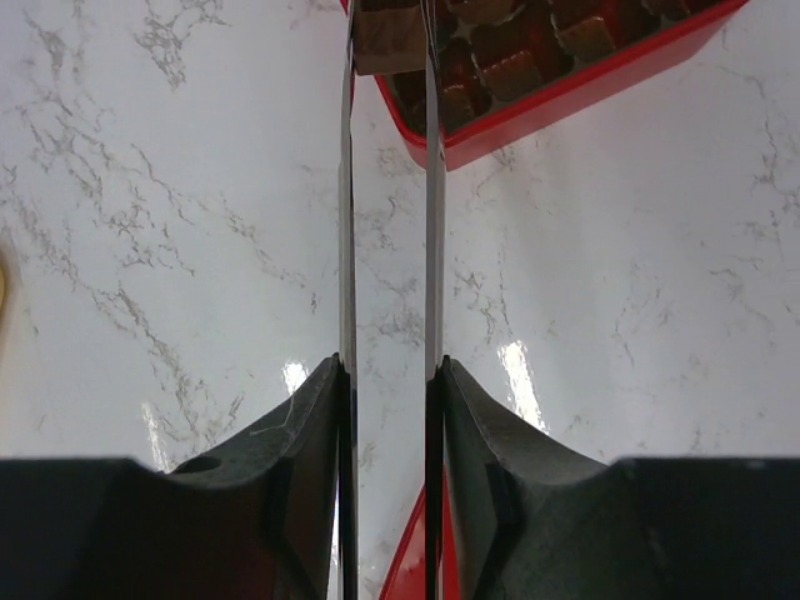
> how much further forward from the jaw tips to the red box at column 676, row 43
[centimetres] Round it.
approx. 16cm
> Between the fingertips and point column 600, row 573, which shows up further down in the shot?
point column 600, row 573
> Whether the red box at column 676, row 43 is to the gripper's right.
yes
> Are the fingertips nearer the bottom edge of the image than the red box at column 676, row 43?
yes
